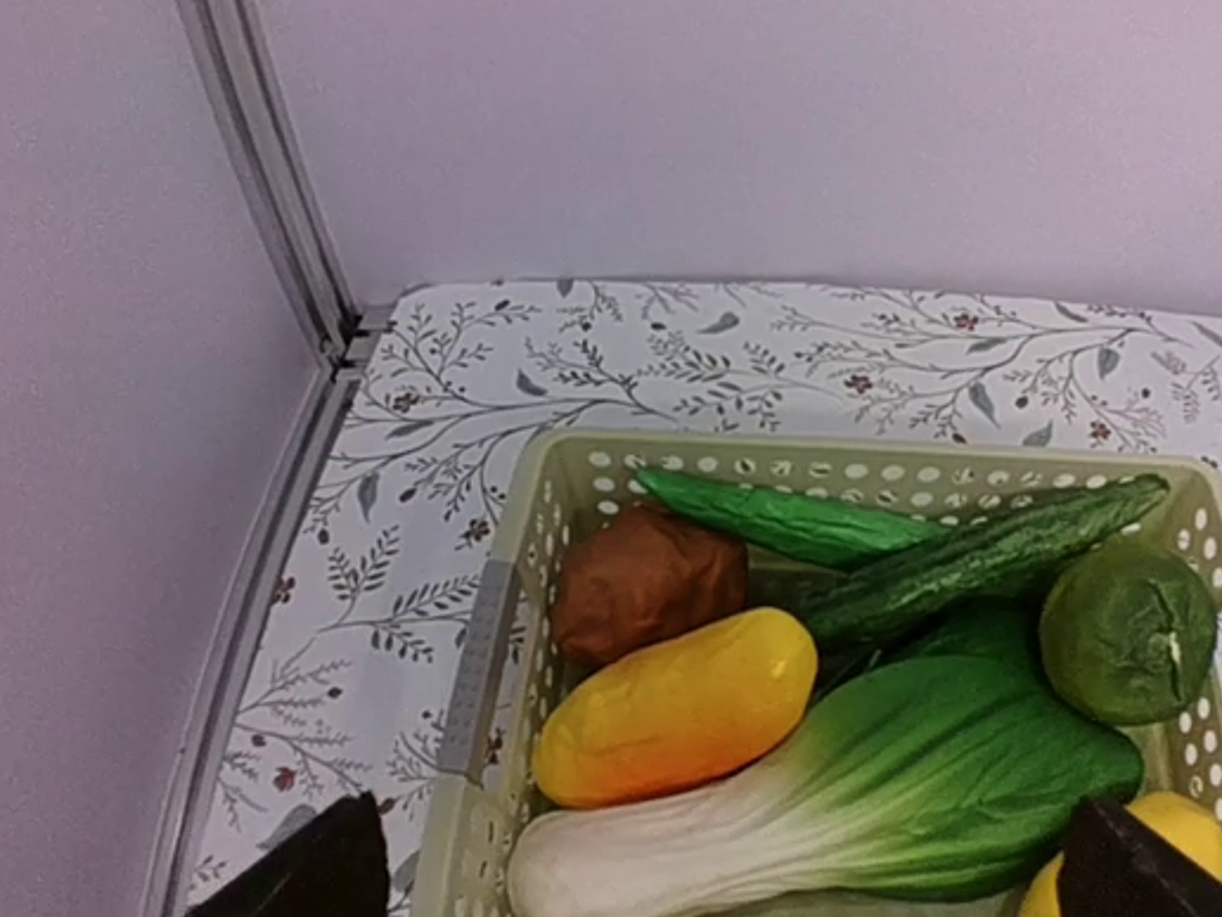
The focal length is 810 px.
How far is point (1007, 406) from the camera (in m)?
0.440
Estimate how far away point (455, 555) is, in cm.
37.9
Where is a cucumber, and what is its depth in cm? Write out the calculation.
Pixel: (820, 531)
Endpoints: (654, 497), (905, 549)
Apparent size = sqrt((905 - 654)**2 + (549 - 497)**2) = 256 px
Actual size ~ 10.2 cm
Depth = focal length * actual size / apparent size = 810 * 10.2 / 256 = 32.3 cm
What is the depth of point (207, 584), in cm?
37.8
